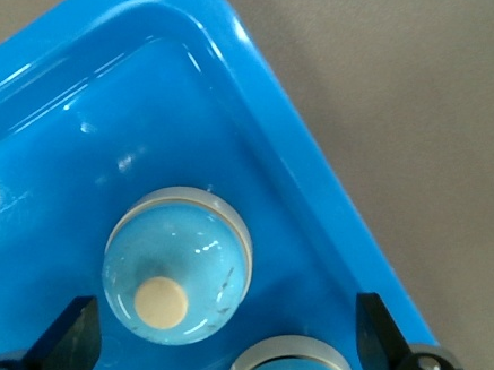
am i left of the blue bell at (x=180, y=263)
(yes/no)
no
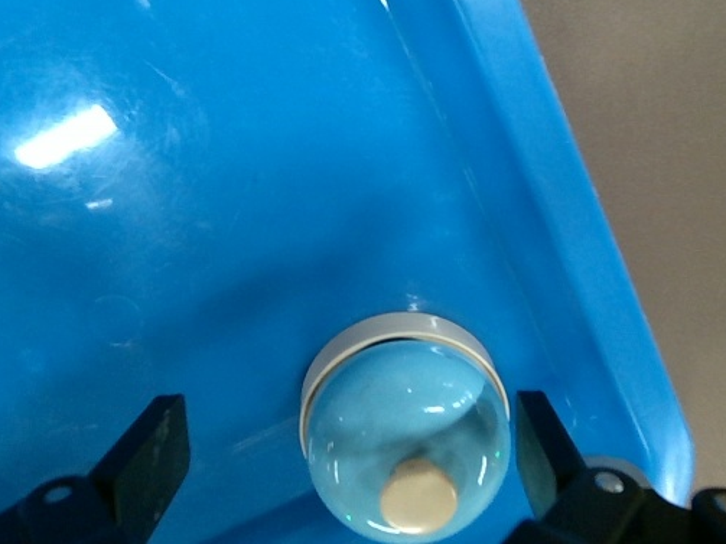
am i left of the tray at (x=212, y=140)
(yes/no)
no
